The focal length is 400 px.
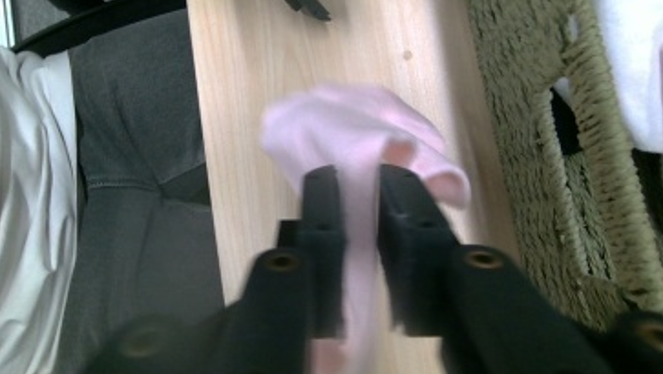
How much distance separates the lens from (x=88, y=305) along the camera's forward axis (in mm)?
341

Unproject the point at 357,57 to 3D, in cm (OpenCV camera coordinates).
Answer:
(1.7, -8.8, 26.7)

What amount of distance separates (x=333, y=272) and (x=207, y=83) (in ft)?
0.800

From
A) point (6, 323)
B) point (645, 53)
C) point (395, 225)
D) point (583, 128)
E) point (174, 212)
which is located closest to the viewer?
point (395, 225)

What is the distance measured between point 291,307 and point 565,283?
16.9 cm

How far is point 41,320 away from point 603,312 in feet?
1.251

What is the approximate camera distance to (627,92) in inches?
8.02

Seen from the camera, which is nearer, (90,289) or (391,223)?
(391,223)

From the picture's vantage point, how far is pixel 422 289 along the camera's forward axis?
7.8cm

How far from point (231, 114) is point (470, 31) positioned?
17.0cm

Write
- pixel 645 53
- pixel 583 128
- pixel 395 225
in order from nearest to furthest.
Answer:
pixel 395 225, pixel 583 128, pixel 645 53

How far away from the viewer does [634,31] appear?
199 mm

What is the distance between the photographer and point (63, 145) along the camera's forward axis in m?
0.352

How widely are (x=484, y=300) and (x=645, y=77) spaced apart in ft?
0.685

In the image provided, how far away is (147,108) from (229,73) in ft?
0.471

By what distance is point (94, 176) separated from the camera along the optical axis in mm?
360

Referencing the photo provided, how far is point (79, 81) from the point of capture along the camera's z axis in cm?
37.4

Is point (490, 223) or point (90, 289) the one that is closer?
point (490, 223)

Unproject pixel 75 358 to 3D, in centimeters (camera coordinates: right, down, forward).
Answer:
(-22.0, 14.8, 33.9)

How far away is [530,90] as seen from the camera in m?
0.183

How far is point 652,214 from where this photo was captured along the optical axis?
8.90 inches

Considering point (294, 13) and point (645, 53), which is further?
point (294, 13)

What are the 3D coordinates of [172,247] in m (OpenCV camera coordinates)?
(-0.151, 0.057, 0.375)
